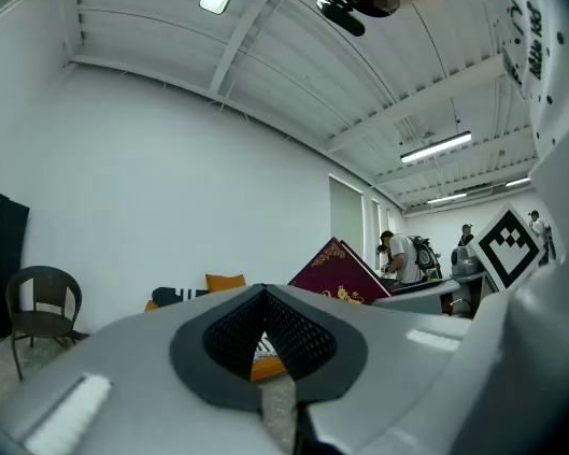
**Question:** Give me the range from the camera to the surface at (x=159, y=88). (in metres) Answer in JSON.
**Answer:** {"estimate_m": 1.05}

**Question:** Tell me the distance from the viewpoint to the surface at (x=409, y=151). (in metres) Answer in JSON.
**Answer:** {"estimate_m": 2.35}

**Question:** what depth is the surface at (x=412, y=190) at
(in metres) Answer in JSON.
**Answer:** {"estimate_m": 4.08}

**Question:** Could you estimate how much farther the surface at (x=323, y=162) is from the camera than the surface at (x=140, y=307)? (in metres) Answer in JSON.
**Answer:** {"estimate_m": 1.61}

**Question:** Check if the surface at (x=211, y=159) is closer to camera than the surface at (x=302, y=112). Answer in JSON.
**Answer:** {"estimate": true}

